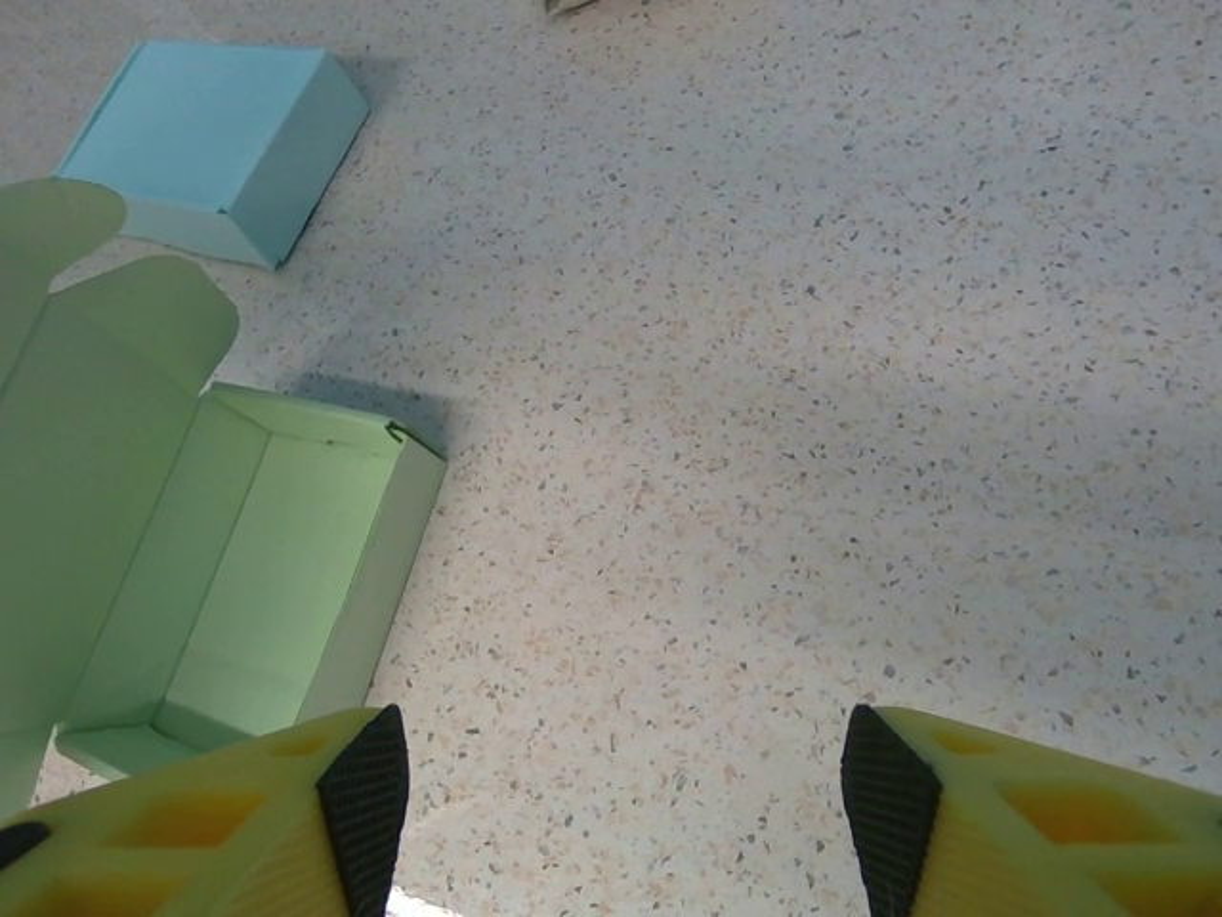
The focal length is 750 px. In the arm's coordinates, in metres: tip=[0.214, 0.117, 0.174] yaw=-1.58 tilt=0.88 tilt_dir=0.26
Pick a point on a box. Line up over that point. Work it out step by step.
Box: pixel (268, 574)
Spot straight below the gripper: (783, 753)
Offset right in the image ≈ -0.211 m
Offset up in the image ≈ 0.074 m
Image right, in the arm's axes = (cos(yaw), sin(yaw)) = (cos(-1.58), sin(-1.58)) = (-0.009, -1.000)
Image up, in the arm's axes = (-sin(yaw), cos(yaw)) = (1.000, -0.009)
Move = offset right × image right + offset up × image up = -0.211 × (-0.009, -1.000) + 0.074 × (1.000, -0.009) = (0.076, 0.210) m
Goal = tip + move = (0.214, 0.117) + (0.076, 0.210) = (0.290, 0.327) m
Distance to move = √(0.076² + 0.210²) = 0.223 m
Already lined up (within 0.02 m)? 0.223 ≥ 0.02, so no
